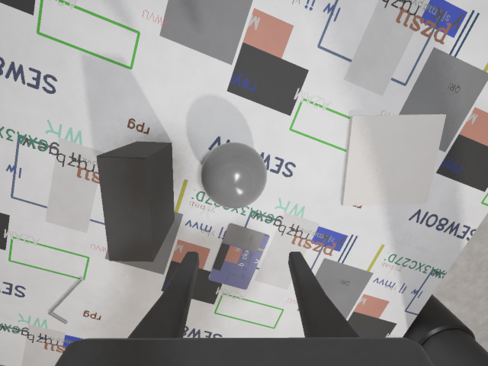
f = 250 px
(1) What's the offset between my fingertips and the hex key, per axis of my own frame? Tell me briefly.
Solution: Looks like 24 cm to the left, 18 cm down and 12 cm forward.
(2) how far sideways is the tile at (390,158) from the tool tip
Tell me briefly.
Solution: About 17 cm to the right, I think.
(3) How far in front of the end effector tip, along its axis, is pixel (18,110)? Tell me briefly.
Solution: It's 15 cm.
(4) The gripper should point straight at the box at (136,199). How far must it move in each in-plane direction? Tell me briefly.
Solution: Move 9 cm to the left and 0 cm up.
(5) Where does the ball sit laterally compared with the fingertips? Tell me briefly.
Solution: Best guess: 1 cm to the left.
(6) What lateral offset separates pixel (370,17) from the gripper's fingertips? Tell me briefly.
Solution: Around 13 cm to the right.
